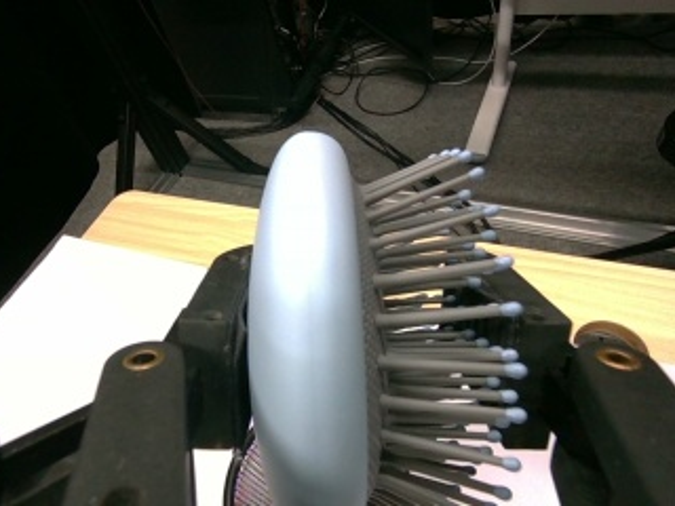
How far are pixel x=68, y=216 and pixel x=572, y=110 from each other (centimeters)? About 160.7 cm
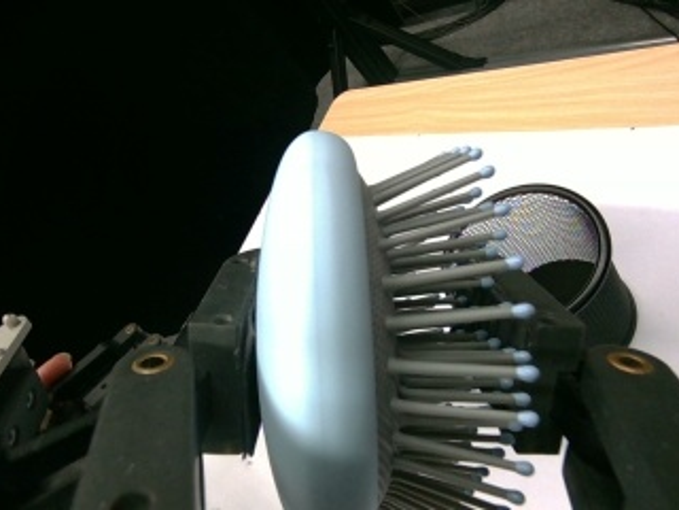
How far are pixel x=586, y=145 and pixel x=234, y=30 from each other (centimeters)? About 123.0 cm
